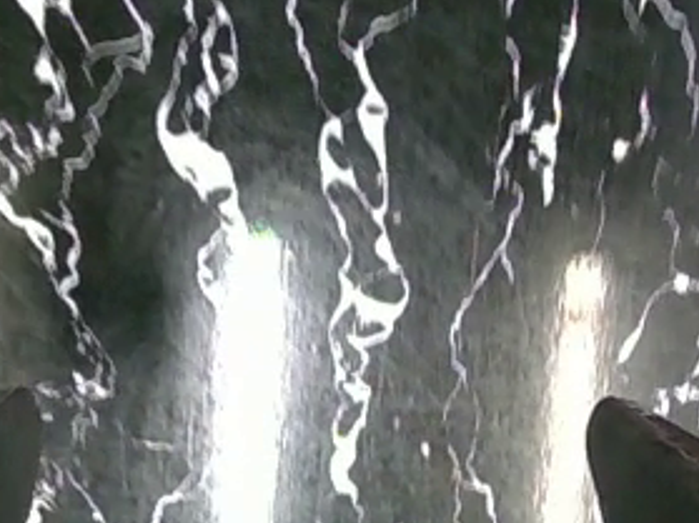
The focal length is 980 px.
[request] depth from camera for point column 53, row 233
[reply] Around 30.8 cm.
[request] Estimate the distance between the camera and point column 264, row 469.
[reply] Around 33.2 cm.
[request] What depth does the camera see point column 452, row 346 at?
[reply] Around 35.1 cm.
[request] Tell me the distance from the camera to point column 592, row 506.
[reply] Around 37.1 cm.
[request] distance camera point column 667, row 309
[reply] Around 37.7 cm.
